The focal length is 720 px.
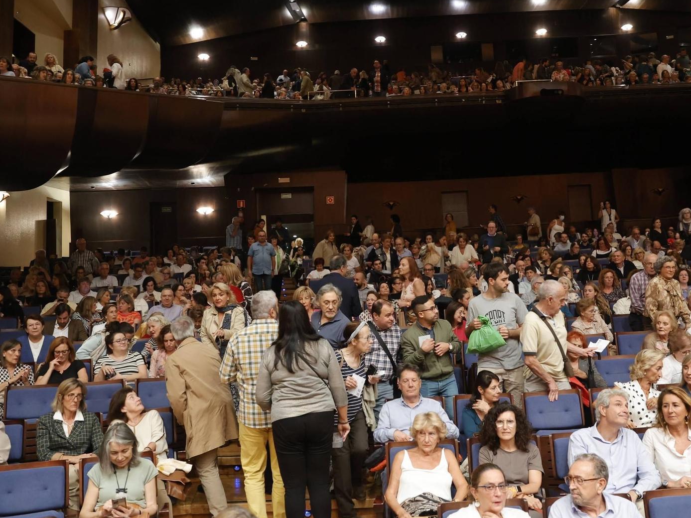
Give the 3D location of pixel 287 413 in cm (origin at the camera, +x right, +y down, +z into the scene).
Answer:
(-29, 77, 363)

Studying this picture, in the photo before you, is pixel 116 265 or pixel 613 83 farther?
pixel 613 83

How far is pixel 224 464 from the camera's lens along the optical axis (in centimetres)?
537

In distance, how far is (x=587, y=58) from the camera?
705 inches

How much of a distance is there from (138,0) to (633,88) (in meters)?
11.1

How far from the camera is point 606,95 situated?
569 inches

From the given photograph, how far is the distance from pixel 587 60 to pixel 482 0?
10.2ft

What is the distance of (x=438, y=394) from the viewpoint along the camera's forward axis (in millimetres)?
4781

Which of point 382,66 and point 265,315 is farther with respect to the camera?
point 382,66

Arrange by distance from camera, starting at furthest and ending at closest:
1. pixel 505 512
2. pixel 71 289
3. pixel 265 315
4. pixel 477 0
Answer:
pixel 477 0 > pixel 71 289 > pixel 265 315 > pixel 505 512

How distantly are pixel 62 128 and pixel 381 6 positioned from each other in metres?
9.94

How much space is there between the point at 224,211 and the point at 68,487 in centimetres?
1480

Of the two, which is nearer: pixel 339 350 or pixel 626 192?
pixel 339 350

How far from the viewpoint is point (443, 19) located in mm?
18215

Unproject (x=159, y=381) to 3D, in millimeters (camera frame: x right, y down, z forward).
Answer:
(-1324, 874, 5208)

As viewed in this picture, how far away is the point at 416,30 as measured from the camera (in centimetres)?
1817

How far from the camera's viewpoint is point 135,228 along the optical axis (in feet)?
61.6

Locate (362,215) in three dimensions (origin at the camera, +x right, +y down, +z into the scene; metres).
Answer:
(0.40, -1.01, 16.66)

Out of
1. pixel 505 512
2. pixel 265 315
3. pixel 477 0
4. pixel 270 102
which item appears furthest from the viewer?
pixel 477 0

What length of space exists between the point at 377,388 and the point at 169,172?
41.1 feet

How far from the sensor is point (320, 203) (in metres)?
15.9

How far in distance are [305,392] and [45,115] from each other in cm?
796

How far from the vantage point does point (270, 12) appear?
17343mm
